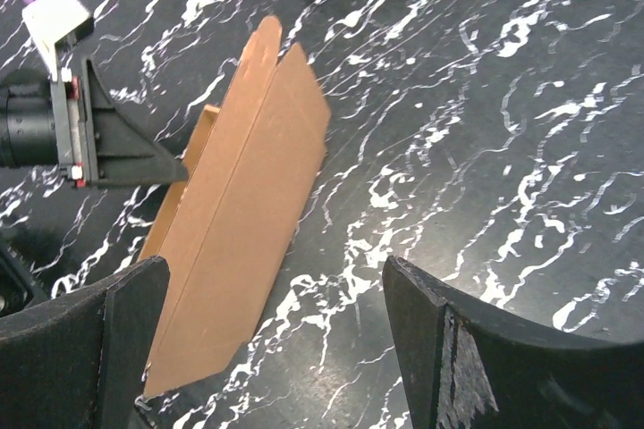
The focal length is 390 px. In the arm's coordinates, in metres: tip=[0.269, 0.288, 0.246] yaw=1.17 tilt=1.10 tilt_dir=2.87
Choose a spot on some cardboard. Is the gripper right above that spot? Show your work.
Cardboard: at (224, 223)
Where the gripper would land: (338, 287)
Gap right in the image ≈ -0.058 m
Gap up in the image ≈ 0.036 m
Image right, in the arm's axes = (cos(yaw), sin(yaw)) = (cos(1.17), sin(1.17)) = (0.390, 0.921)
Image up, in the arm's axes = (-sin(yaw), cos(yaw)) = (-0.921, 0.390)
Move = gap right × image right + gap up × image up = -0.058 × (0.390, 0.921) + 0.036 × (-0.921, 0.390) = (-0.056, -0.039) m
Goal = tip + move = (0.269, 0.288) + (-0.056, -0.039) = (0.213, 0.249) m
Length of the move = √((-0.056)² + (-0.039)²) = 0.068 m
Lined up (within 0.02 m)? 0.068 ≥ 0.02, so no
